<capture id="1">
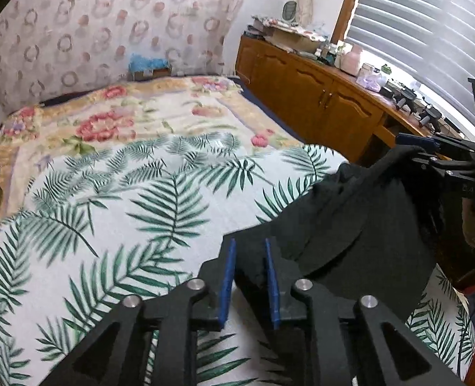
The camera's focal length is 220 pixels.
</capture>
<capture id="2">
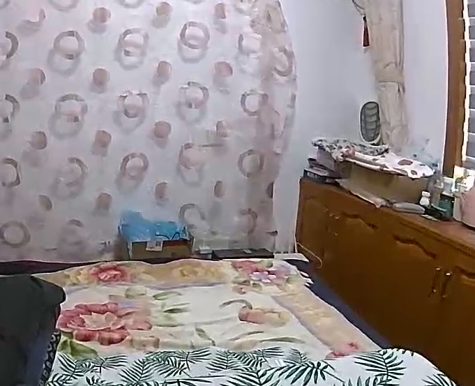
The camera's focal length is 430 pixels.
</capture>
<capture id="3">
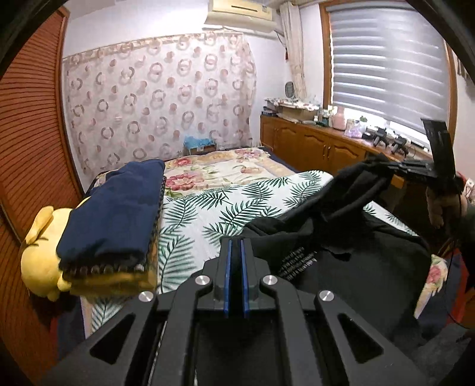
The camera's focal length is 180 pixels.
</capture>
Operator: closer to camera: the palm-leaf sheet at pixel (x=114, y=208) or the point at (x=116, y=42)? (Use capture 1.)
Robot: palm-leaf sheet at pixel (x=114, y=208)
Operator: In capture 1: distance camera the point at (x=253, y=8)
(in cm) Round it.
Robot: 144
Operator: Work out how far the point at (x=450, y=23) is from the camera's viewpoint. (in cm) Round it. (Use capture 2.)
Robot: 186
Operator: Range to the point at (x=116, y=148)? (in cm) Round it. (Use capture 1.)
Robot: 62
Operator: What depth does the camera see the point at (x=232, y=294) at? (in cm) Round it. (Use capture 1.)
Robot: 15
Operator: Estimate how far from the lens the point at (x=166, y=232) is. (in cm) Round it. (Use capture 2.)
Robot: 208
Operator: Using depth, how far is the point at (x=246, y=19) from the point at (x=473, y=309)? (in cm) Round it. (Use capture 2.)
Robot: 172
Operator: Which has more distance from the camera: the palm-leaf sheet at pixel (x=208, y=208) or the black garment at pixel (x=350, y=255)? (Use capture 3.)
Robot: palm-leaf sheet
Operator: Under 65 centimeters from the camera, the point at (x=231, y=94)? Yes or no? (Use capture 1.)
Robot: no
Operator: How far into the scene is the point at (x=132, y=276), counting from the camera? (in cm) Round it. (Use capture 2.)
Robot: 140
